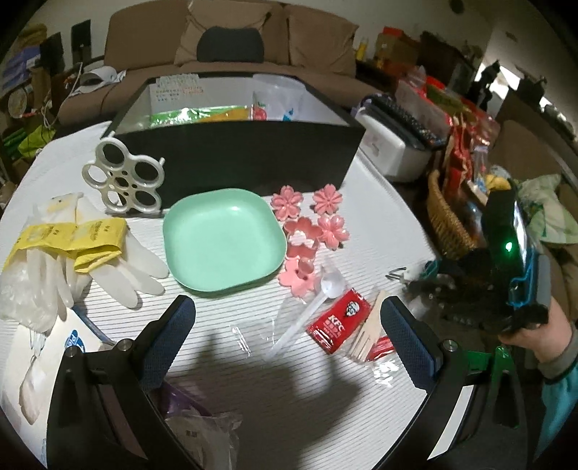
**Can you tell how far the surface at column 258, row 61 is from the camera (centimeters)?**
Looks like 100.6 cm.

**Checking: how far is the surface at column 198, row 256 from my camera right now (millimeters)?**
229 mm or so.

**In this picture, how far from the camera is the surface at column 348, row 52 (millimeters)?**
Roughly 1167 mm from the viewpoint.

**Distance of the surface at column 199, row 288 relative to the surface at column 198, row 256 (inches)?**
Around 1.6 in, point to point.

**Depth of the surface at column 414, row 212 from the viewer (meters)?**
Around 0.365 m.

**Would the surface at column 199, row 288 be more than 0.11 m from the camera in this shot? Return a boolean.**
True

